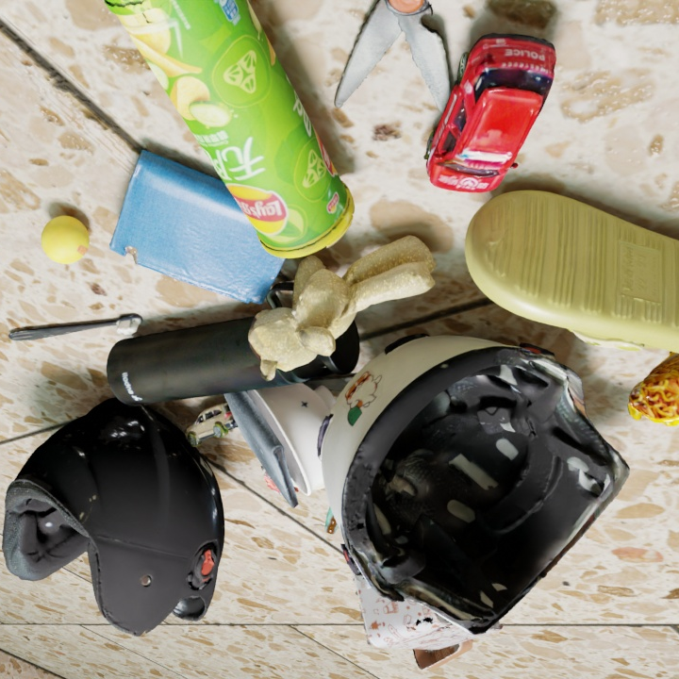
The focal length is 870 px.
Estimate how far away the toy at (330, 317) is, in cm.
65.7
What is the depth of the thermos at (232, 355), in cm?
78.6
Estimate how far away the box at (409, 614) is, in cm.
90.7
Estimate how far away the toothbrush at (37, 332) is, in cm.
87.9
